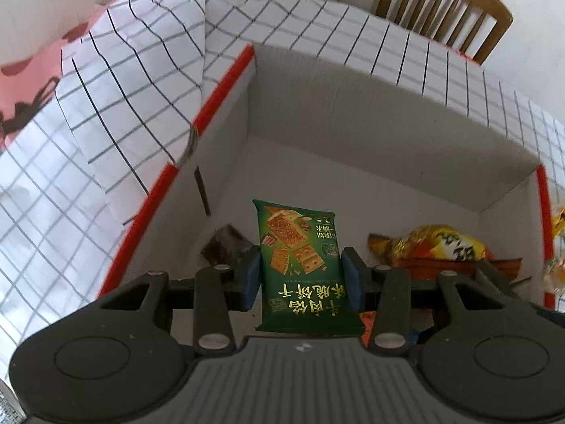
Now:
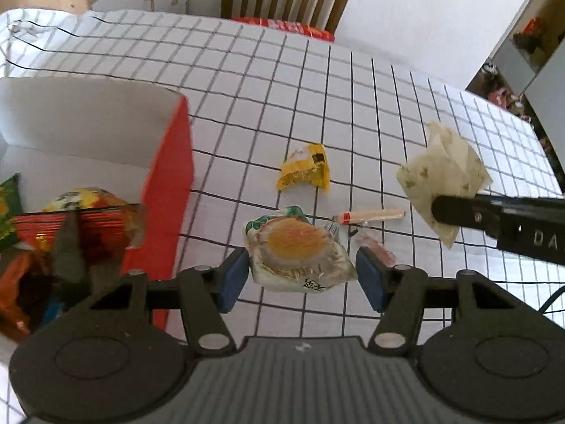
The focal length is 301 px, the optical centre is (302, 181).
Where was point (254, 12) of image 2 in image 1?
[407, 25]
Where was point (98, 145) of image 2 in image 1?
[416, 168]
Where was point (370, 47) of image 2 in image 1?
[502, 81]
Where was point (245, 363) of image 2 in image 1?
on the gripper
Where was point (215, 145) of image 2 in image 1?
hidden
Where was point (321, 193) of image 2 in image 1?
hidden
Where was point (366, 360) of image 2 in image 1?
on the gripper
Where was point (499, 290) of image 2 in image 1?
on the gripper
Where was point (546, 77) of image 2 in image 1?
out of view
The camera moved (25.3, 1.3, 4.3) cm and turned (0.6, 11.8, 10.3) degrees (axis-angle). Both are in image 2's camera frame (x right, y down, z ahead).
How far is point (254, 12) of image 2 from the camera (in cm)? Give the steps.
Match in image 1: (407, 25)
Lens distortion: too large to triangulate
Depth ~ 97.9 cm
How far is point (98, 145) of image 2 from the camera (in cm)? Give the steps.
Match in image 1: (416, 168)
Lens distortion: too large to triangulate
Depth ~ 25.0 cm
